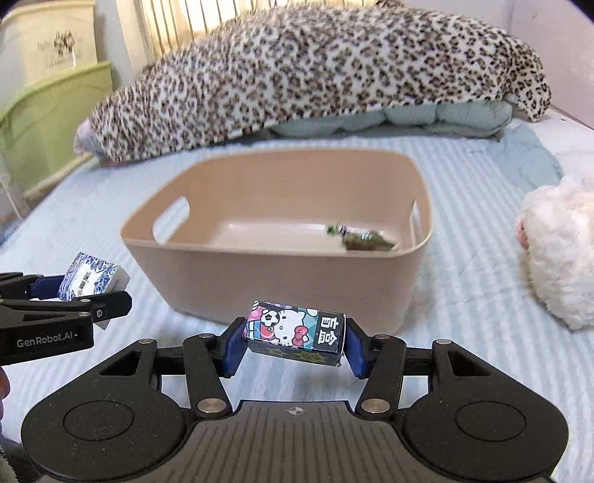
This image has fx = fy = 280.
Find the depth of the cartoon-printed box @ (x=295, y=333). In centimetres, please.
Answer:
11.1 cm
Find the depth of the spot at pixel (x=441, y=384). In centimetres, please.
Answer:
6.3 cm
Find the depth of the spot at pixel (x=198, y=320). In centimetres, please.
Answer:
29.0 cm
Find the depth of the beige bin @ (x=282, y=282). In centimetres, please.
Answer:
19.6 cm
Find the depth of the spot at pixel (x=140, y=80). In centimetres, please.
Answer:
66.6 cm
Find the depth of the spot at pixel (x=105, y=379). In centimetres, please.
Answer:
5.8 cm
